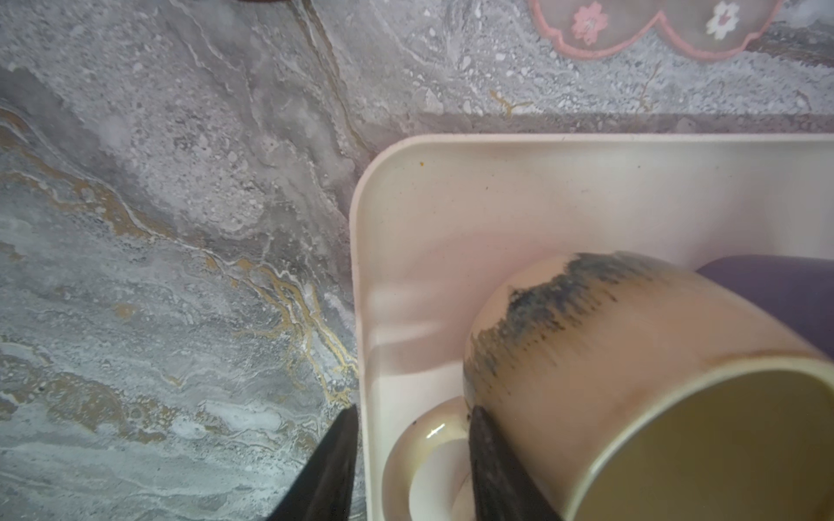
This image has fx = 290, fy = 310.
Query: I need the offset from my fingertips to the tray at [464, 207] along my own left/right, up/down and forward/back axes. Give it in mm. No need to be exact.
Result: right 26, then up 45, then forward 72
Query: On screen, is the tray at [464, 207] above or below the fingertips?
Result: above
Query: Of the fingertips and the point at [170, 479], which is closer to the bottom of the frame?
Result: the point at [170, 479]
